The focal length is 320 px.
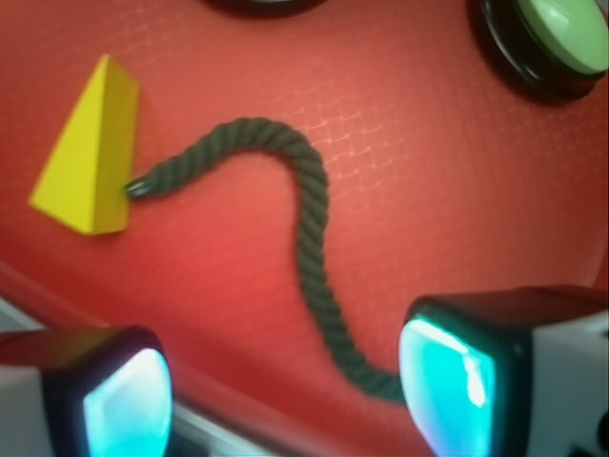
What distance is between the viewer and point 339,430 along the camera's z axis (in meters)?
0.14

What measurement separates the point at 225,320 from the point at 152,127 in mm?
92

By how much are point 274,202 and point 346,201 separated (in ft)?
0.11

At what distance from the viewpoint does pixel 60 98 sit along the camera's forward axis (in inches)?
5.28

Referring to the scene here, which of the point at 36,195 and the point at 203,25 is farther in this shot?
the point at 203,25

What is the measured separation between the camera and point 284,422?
5.34 inches

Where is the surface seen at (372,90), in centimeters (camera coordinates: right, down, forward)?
(3.8, -6.6, 14.3)

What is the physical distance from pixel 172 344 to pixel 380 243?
0.10m

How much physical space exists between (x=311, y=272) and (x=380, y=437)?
0.295 ft

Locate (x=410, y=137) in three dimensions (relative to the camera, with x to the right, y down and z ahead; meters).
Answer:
(0.056, -0.045, 0.145)

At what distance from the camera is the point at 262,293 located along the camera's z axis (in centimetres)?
14.1

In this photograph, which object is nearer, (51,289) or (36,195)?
(36,195)

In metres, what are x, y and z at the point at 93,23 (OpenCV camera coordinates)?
(-0.091, -0.097, 0.134)

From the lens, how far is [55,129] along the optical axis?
13.5 cm

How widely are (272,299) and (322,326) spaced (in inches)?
0.99

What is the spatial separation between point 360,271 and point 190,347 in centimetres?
8.4

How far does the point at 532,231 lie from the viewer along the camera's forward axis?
0.15 m

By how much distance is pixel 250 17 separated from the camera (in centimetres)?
13.9

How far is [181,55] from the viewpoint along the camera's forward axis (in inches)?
5.39

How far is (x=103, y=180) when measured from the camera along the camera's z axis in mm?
116

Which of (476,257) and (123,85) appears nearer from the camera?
(123,85)
